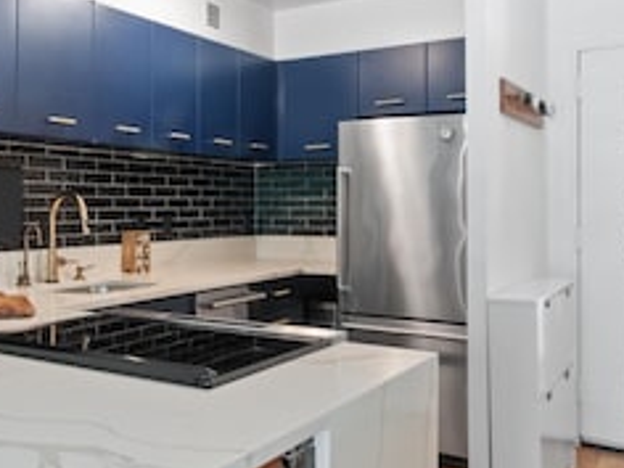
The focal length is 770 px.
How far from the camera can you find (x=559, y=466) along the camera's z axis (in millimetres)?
3622

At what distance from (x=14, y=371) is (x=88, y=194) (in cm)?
219

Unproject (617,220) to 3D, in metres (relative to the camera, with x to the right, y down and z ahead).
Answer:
(1.42, -0.07, 4.23)

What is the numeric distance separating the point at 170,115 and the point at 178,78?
0.20m

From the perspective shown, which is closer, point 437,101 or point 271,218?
point 437,101

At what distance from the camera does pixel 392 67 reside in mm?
4206

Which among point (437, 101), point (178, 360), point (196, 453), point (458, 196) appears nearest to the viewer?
point (196, 453)

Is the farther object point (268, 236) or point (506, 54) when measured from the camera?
point (268, 236)

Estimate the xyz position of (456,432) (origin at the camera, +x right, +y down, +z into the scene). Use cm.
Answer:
(60, 88, 372)

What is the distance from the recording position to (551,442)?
336cm

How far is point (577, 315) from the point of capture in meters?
4.27

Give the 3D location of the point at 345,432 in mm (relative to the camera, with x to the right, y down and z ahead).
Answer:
(41, 314, 1289)

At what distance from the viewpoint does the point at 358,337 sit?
3.82m

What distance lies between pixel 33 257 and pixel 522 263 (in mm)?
2180

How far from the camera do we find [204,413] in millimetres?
1142

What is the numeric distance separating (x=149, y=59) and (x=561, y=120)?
84.3 inches

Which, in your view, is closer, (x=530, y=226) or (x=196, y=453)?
(x=196, y=453)

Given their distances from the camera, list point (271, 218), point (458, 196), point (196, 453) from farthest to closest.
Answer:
point (271, 218) > point (458, 196) > point (196, 453)

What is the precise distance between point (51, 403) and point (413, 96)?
3.28 metres

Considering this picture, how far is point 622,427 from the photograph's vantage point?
4240 mm

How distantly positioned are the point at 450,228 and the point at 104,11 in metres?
1.71

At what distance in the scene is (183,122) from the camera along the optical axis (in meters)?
3.60

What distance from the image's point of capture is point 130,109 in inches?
126
